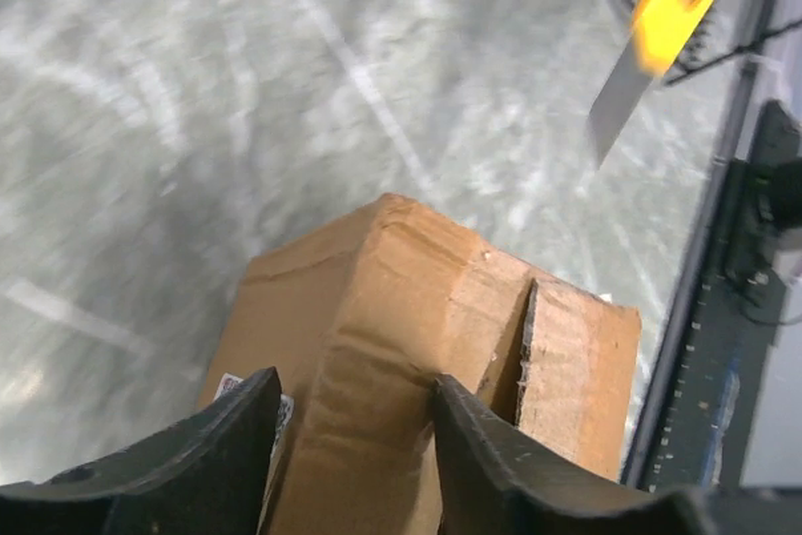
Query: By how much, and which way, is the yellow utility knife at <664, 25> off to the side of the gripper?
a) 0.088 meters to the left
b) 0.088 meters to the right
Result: b) 0.088 meters to the right
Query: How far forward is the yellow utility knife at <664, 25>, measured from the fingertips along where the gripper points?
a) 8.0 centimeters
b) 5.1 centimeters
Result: a) 8.0 centimeters
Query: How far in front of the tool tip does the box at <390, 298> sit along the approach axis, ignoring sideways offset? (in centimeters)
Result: 0.9 centimeters.
